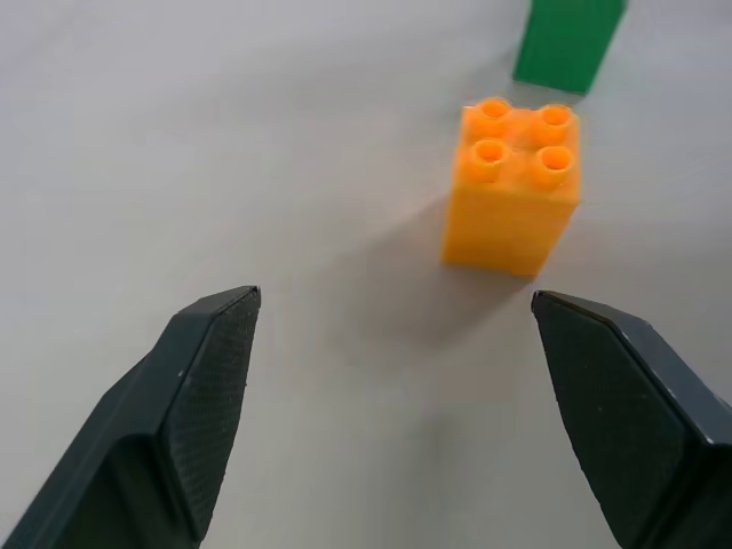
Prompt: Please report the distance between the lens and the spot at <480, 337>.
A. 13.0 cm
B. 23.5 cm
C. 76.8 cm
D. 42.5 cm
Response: A

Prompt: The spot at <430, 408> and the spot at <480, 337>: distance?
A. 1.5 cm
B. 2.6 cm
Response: B

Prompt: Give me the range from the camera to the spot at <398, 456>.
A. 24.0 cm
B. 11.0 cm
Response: B

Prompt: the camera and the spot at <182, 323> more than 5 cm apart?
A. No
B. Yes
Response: B

